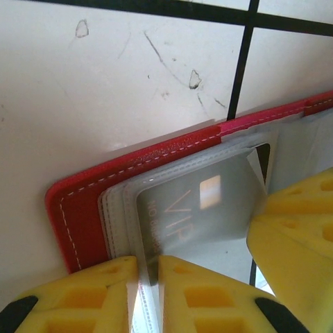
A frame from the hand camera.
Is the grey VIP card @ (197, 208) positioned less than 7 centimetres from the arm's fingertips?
Yes
